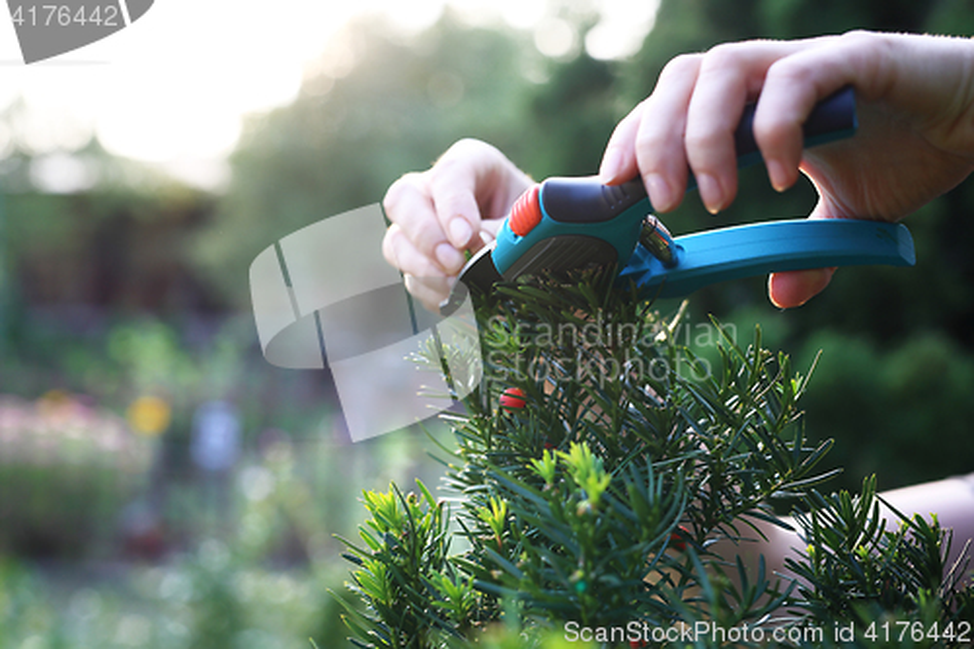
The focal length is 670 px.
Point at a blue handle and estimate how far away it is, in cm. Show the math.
Location: (768, 254)
Endpoints: (620, 277), (908, 234)
Span in pixels = √((908 − 620)² + (277 − 234)²) = 291 px
Actual span ≈ 12.0 cm
Depth = focal length × actual span ÷ span in pixels = 670 × 12.0 ÷ 291 = 27.6 cm
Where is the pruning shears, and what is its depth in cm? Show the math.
Location: (682, 260)
Endpoints: (460, 271), (900, 225)
Span in pixels = √((900 − 460)² + (271 − 225)²) = 442 px
Actual span ≈ 17.9 cm
Depth = focal length × actual span ÷ span in pixels = 670 × 17.9 ÷ 442 = 27.1 cm
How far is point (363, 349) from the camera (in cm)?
40.8
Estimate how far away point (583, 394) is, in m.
0.27
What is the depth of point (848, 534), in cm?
24.8
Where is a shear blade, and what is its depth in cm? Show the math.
Location: (472, 279)
Endpoints: (441, 314), (495, 242)
Span in pixels = √((495 − 441)² + (314 − 242)²) = 90 px
Actual span ≈ 4.1 cm
Depth = focal length × actual span ÷ span in pixels = 670 × 4.1 ÷ 90 = 30.5 cm
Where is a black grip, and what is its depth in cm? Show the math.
Location: (632, 191)
Endpoints: (546, 211), (854, 110)
Span in pixels = √((854 − 546)² + (211 − 110)²) = 324 px
Actual span ≈ 12.3 cm
Depth = focal length × actual span ÷ span in pixels = 670 × 12.3 ÷ 324 = 25.4 cm
